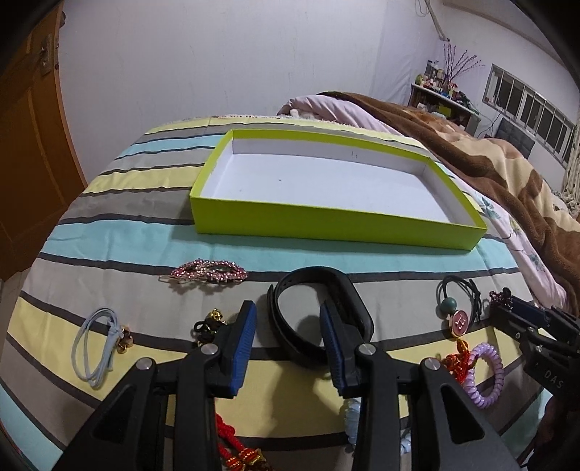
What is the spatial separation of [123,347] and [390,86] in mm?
2312

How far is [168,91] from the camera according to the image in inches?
31.40

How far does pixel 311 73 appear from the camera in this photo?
1104 millimetres

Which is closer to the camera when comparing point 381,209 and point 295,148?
point 381,209

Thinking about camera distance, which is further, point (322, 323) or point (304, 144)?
point (304, 144)

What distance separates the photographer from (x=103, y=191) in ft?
0.646

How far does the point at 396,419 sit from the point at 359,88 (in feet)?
6.330

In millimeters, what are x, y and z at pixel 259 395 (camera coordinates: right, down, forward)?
(-14, 75, 96)

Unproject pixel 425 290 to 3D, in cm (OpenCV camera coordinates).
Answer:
(10.8, 3.2, 14.7)

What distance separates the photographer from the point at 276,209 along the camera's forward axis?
0.483 feet

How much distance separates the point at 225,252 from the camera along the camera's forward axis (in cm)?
15.5

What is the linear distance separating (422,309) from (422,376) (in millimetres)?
90

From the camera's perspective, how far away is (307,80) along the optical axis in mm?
1135

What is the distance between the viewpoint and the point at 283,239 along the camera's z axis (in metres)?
0.168

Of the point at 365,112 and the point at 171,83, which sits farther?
the point at 171,83

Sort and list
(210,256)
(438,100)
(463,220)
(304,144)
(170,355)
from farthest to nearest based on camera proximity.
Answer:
(438,100) > (304,144) > (463,220) > (210,256) > (170,355)

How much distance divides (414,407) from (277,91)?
1.466 m

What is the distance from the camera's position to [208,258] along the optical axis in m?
0.151

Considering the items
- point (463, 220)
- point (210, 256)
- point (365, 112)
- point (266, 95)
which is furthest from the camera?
point (266, 95)

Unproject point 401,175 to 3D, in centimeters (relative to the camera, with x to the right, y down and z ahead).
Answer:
(15.7, -10.1, 26.4)

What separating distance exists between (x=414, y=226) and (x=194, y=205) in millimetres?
167

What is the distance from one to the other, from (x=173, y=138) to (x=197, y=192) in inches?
9.14

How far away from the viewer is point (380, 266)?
6.24 inches
